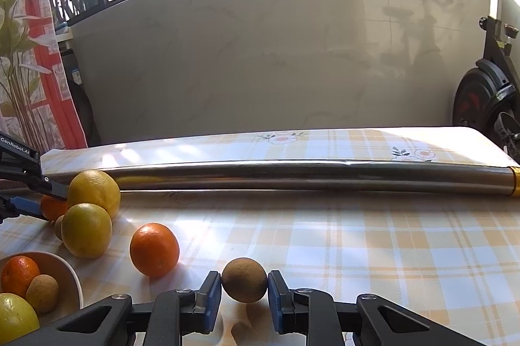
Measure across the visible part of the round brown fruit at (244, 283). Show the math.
Physical size ≈ 2.2 cm
Endpoints: (244, 257), (244, 302)
Size in pixels = 302 - 257 = 45 px
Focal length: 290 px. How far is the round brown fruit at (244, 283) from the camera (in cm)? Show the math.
Depth = focal length · physical size / size in pixels = 290 · 2.2 / 45 = 14.2 cm
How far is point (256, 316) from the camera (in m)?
0.164
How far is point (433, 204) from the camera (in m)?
0.218
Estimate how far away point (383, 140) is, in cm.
34.9
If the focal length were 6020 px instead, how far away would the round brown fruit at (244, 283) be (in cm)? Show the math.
Depth = focal length · physical size / size in pixels = 6020 · 2.2 / 45 = 294.3 cm
